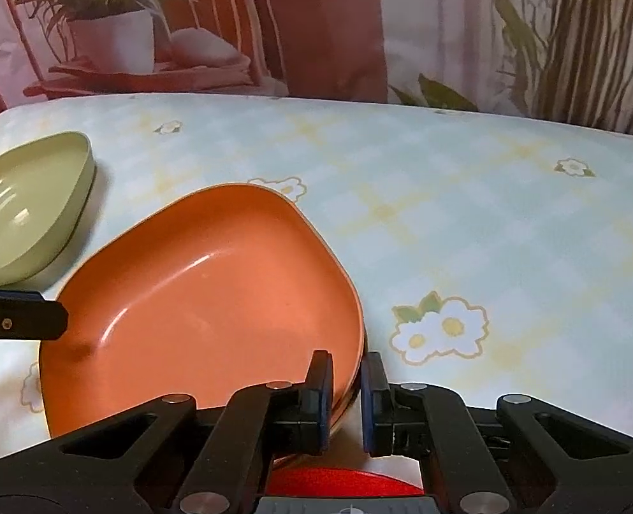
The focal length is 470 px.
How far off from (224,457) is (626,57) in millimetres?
388

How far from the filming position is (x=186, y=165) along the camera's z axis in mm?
338

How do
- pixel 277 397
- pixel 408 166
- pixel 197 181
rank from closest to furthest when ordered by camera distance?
pixel 277 397, pixel 408 166, pixel 197 181

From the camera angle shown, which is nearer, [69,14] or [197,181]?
[197,181]

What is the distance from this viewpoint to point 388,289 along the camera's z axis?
0.781 ft

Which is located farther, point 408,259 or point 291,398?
point 408,259

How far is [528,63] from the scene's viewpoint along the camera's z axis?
347mm

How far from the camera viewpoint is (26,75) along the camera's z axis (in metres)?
0.61

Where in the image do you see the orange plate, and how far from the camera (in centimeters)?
(203, 293), 21.1 centimeters

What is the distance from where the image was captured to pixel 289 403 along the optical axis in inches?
3.93

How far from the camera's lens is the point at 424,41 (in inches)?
14.90

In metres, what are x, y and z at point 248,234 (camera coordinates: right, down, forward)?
(-0.031, -0.010, 0.217)

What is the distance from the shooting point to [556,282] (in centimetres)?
22.1

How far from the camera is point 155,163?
1.141ft

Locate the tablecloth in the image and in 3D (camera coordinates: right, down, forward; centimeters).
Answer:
(560, 223), at (13.8, -1.9, 24.6)

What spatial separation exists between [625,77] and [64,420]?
43.2 centimetres

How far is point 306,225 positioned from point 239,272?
41 millimetres

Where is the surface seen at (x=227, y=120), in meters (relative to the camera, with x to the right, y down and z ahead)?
(-0.073, -0.110, 0.371)

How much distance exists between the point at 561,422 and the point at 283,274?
143mm
